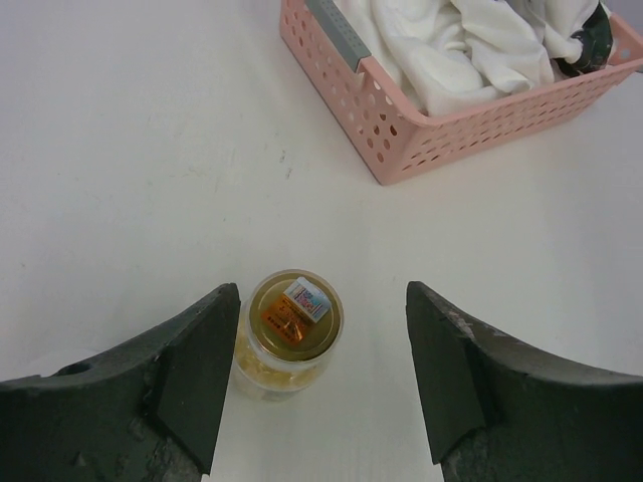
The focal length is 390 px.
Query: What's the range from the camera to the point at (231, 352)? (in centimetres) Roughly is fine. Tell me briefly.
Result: From the lens, the point at (231, 352) is about 13 cm away.
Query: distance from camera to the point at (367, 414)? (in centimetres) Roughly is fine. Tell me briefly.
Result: The range from the camera to the point at (367, 414) is 23 cm.
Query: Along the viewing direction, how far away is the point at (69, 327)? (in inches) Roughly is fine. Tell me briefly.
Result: Relative to the camera, the point at (69, 327) sits at a depth of 9 in.
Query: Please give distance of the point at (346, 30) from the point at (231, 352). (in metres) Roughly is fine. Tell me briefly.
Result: The point at (231, 352) lies at a distance from the point at (346, 30) of about 0.23 m.
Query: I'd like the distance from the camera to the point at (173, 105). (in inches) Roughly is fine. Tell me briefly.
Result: The distance from the camera to the point at (173, 105) is 12 in.
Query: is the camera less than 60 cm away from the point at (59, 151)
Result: Yes
